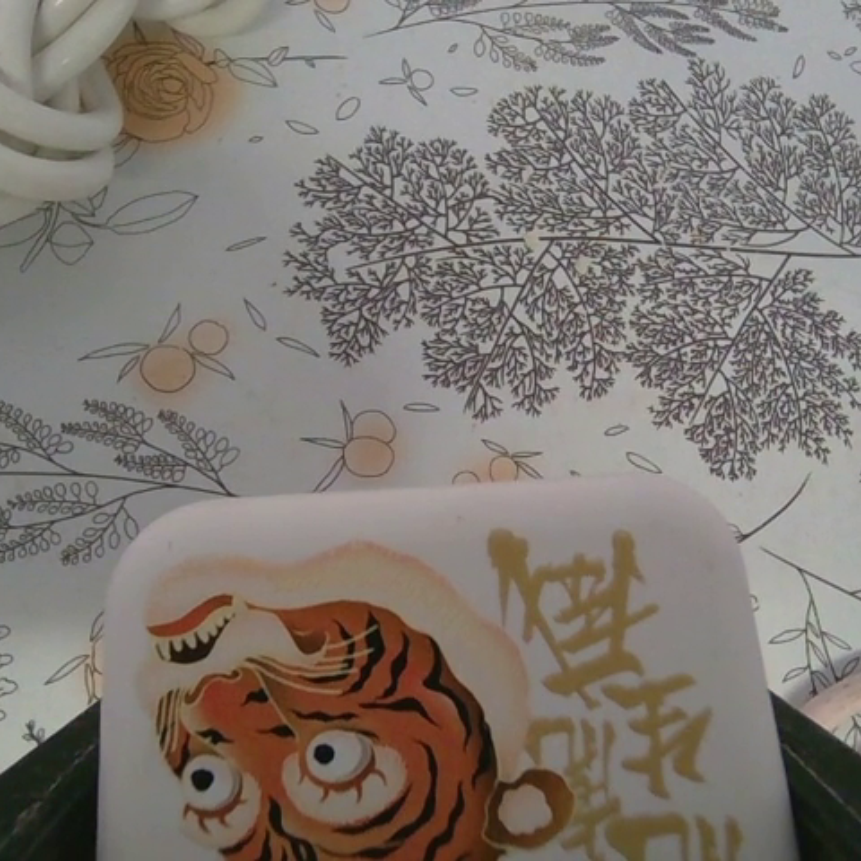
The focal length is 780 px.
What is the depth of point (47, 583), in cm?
15.7
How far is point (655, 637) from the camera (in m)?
0.06
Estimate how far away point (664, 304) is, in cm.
18.7
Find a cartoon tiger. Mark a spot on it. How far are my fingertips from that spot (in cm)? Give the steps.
Where the fingertips would meet: pixel (437, 709), depth ≈ 9.5 cm
Cartoon tiger: pixel (327, 739), depth ≈ 6.0 cm
Forward = object depth − fingertip depth = 6.0 − 9.5 = -3.5 cm
Right of the fingertips ≈ -0.9 cm
Down from the fingertips ≈ -1.0 cm
Total distance = √(forward² + right² + down²) = √((-3.5)² + (-0.9)² + (-1.0)²) = 3.7 cm
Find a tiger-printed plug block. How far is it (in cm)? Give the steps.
Pixel: (438, 673)
Edges: (110, 669), (761, 669)
Size in the image = 761 − 110 = 651 px
Real size ≈ 5.3 cm
Depth = focal length × real size ÷ size in the image = 780 × 5.3 ÷ 651 = 6.4 cm
